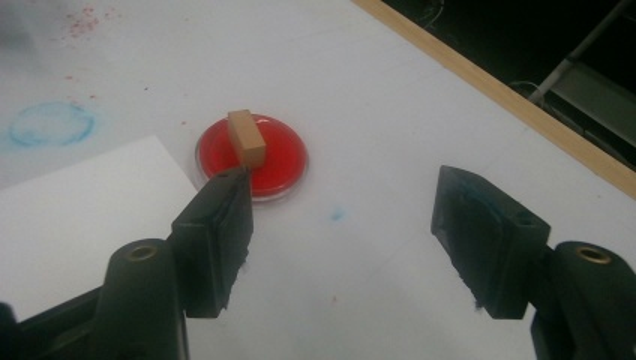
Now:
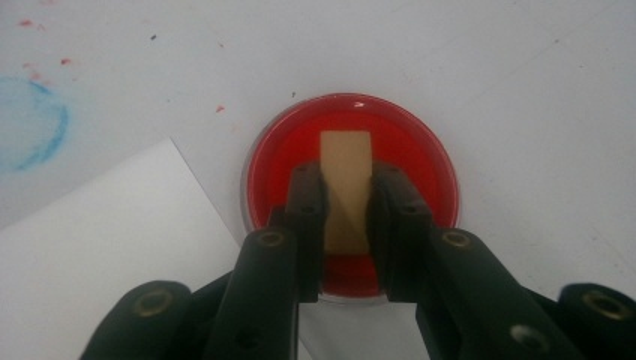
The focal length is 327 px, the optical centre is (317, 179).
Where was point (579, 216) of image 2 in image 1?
[375, 177]
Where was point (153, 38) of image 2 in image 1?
[146, 89]
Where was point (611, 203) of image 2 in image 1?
[391, 173]
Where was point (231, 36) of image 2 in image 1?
[192, 91]
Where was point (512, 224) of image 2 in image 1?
[340, 179]
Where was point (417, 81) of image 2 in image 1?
[294, 117]
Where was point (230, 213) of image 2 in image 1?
[188, 169]
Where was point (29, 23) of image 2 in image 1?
[71, 78]
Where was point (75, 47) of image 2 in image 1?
[99, 90]
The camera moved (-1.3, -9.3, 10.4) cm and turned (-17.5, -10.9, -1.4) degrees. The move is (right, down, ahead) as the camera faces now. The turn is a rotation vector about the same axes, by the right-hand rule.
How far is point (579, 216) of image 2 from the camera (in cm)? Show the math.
Same point in image 1: (375, 177)
Lens distortion: small
Without the rotation = (375, 177) rotated by (17.5, 10.9, 1.4) degrees = (449, 73)
Parallax in y = 73 - 216 = -143 px
Pixels from centre = 73 - 179 = -106 px
Depth = (focal length × move down - pixels from centre × move ahead) / parallax = (327 × (-9.3) - (-106) × 10.4) / (-143) = (-3041.1 - (-1102.4)) / (-143) = -1938.7 / (-143) = 13.6 cm
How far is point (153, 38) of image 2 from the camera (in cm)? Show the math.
Same point in image 1: (146, 89)
Lens distortion: small
Without the rotation = (146, 89) rotated by (17.5, 10.9, 1.4) degrees = (205, -23)
Parallax in y = -23 - 38 = -61 px
Pixels from centre = -23 - 179 = -202 px
Depth = (focal length × move down - pixels from centre × move ahead) / parallax = (327 × (-9.3) - (-202) × 10.4) / (-61) = (-3041.1 - (-2100.8)) / (-61) = -940.3 / (-61) = 15.4 cm
